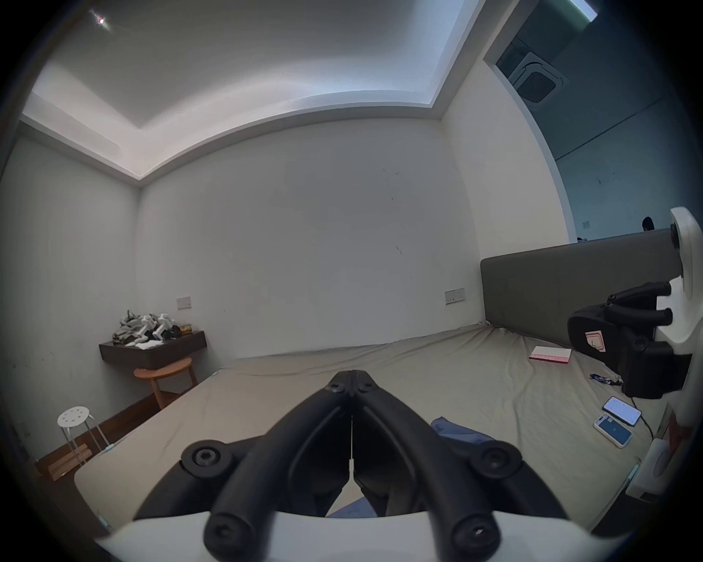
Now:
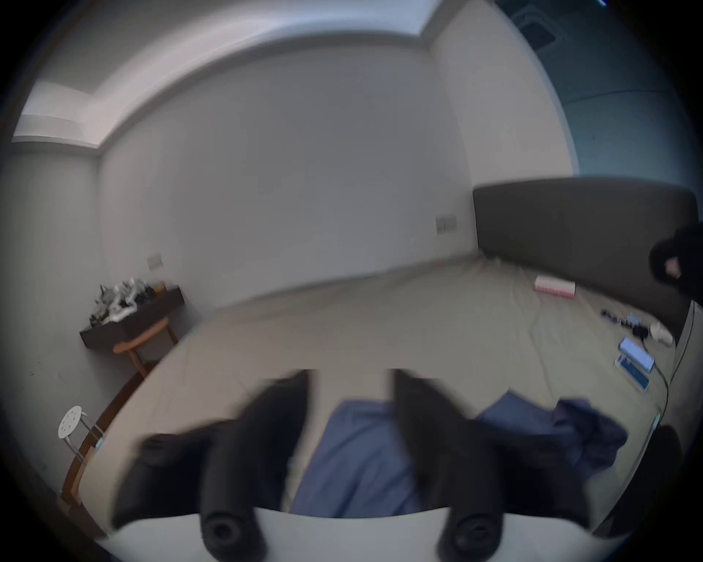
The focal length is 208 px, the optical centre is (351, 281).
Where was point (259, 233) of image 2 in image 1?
[283, 297]
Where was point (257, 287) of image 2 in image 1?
[277, 345]
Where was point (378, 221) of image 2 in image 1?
[391, 295]
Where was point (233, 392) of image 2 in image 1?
[250, 433]
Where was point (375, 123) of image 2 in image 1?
[392, 203]
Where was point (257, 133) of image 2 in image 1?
[288, 206]
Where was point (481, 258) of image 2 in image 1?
[488, 329]
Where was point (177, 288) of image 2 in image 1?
[202, 332]
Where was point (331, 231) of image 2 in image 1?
[348, 303]
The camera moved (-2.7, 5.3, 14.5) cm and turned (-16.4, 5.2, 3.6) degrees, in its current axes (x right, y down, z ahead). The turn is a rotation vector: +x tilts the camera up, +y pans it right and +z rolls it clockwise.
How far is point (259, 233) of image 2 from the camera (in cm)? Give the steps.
Match in image 1: (283, 297)
Lens distortion: too large to triangulate
Depth ≈ 121.1 cm
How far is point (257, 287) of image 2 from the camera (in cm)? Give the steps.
Match in image 1: (277, 345)
Lens distortion: small
Without the rotation = (277, 345) rotated by (16.4, -5.2, -3.6) degrees = (261, 290)
Shift in x = 261 − 257 = 4 px, too small to triangulate
Depth ≈ 130.3 cm
